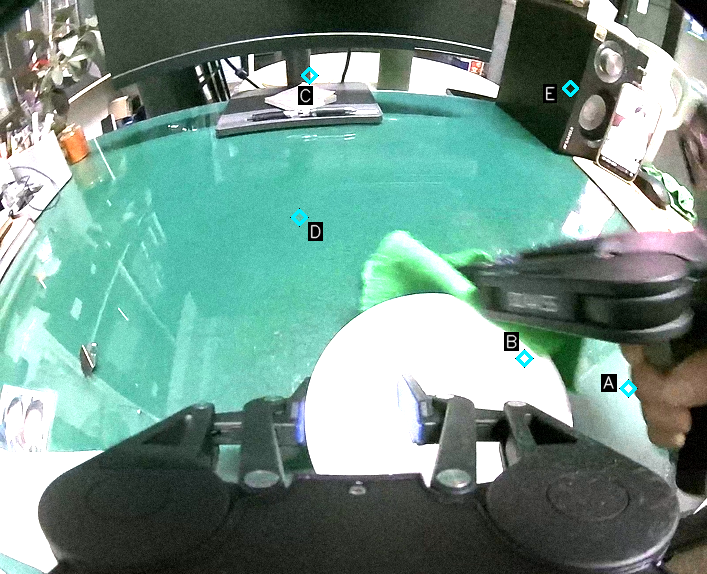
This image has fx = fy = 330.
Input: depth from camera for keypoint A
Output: 7.2 inches or so.
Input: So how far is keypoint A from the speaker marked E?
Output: approx 16.6 inches
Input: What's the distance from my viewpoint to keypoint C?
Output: Approximately 17.2 inches.
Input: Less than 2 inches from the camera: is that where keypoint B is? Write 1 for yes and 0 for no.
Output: 0
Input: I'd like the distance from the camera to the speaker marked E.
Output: The depth is 12.8 inches.
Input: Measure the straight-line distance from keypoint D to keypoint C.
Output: Around 13.5 inches.
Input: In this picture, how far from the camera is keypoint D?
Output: Close to 10.8 inches.
